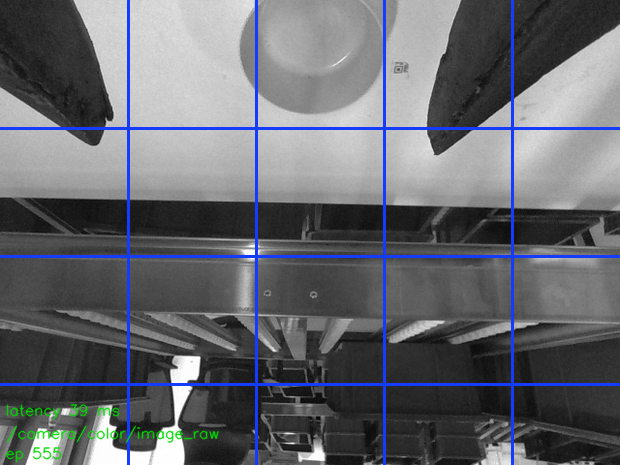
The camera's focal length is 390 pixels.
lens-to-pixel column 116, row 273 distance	0.510 m
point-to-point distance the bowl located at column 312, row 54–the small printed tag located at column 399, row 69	0.086 m
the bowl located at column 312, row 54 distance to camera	0.362 m
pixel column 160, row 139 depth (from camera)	0.475 m
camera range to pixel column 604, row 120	0.430 m
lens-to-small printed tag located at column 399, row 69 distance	0.375 m
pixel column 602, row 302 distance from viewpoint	0.483 m
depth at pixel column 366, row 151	0.482 m
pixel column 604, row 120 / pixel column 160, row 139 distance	0.514 m
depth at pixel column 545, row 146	0.471 m
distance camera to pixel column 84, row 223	0.862 m
